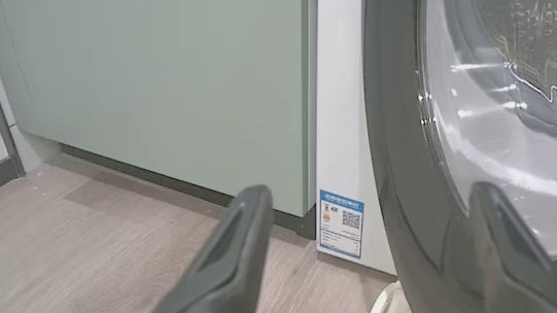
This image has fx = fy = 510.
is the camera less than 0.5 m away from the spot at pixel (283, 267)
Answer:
No.
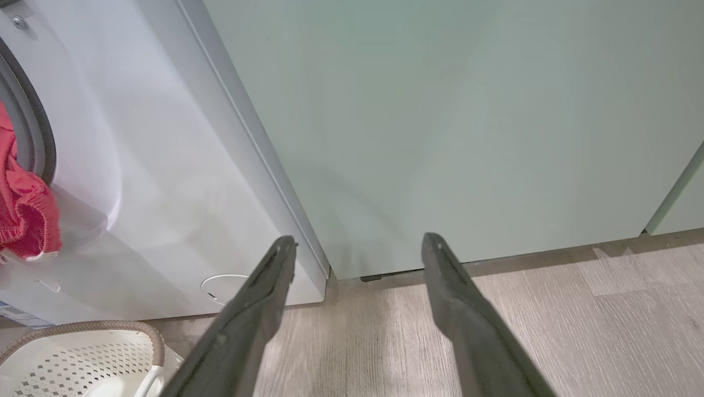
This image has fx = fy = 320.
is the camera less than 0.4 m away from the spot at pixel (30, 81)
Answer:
Yes.
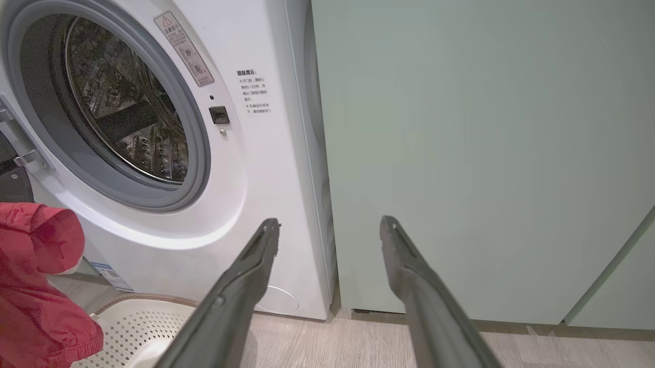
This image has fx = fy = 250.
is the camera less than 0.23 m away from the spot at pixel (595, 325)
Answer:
No.
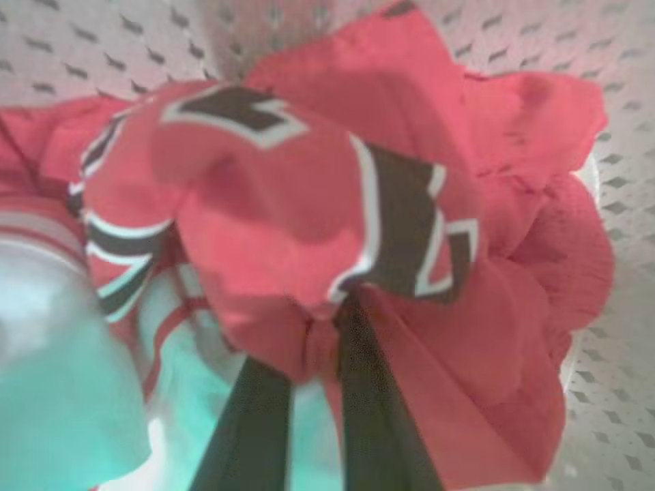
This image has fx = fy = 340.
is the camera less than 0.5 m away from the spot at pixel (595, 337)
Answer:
Yes.
